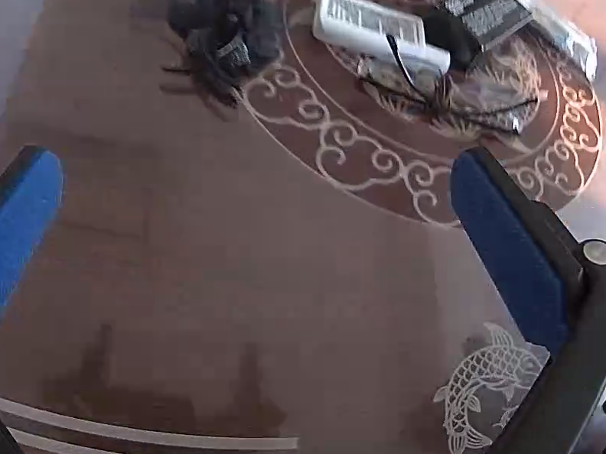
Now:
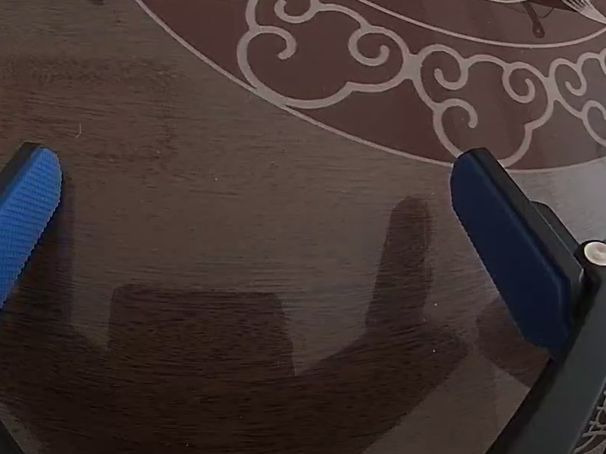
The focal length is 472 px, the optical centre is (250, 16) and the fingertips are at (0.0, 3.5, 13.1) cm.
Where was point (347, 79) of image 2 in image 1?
[370, 176]
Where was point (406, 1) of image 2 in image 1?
[403, 136]
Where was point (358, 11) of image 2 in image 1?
[377, 141]
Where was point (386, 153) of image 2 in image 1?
[391, 215]
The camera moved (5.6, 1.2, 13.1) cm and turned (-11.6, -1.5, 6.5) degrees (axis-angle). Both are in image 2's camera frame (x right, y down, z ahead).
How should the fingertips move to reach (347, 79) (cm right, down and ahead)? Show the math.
Match in image 1: (370, 176)
Lens distortion: too large to triangulate
Depth ≈ 14.2 cm
Right of the camera = (x − centre x) × depth / focal length = (347 − 250) × 14.2 / 472 = 2.9 cm
Down from the camera = (y − centre y) × depth / focal length = (79 − 16) × 14.2 / 472 = 1.9 cm
From the fingertips = (right, down, depth) − fingertips = (2.9, 1.9, 14.2) − (0.0, 3.5, 13.1) = (2.9, -1.6, 1.1) cm
Between the fingers? maybe
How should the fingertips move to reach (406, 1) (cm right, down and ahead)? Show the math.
Match in image 1: (403, 136)
Lens distortion: too large to triangulate
Depth ≈ 16.4 cm
Right of the camera ≈ 5.6 cm
Down from the camera ≈ -0.5 cm
From the fingertips = (right, down, depth) − fingertips = (5.6, -0.5, 16.4) − (0.0, 3.5, 13.1) = (5.6, -4.0, 3.3) cm
Between the fingers? no
